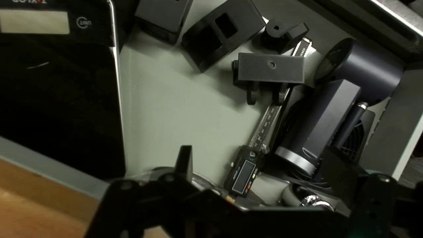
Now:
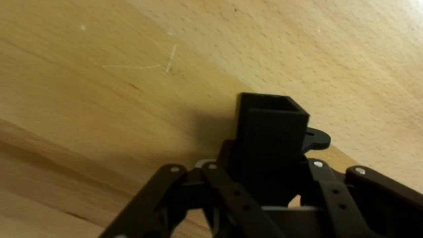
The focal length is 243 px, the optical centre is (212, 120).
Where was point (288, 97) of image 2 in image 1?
out of view
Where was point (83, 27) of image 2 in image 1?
out of view
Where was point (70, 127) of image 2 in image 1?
out of view
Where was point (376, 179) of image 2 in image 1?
on the gripper
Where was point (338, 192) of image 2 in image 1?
on the gripper
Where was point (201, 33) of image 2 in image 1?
out of view
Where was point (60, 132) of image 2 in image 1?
out of view
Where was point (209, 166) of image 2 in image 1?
on the gripper
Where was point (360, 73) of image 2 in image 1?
out of view
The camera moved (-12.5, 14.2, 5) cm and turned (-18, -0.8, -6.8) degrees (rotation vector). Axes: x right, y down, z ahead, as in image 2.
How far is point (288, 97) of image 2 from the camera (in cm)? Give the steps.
In image 1: out of view, so can't triangulate
Depth ≈ 14.9 cm
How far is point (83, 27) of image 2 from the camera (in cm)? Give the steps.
In image 1: out of view, so can't triangulate
Depth ≈ 12.8 cm
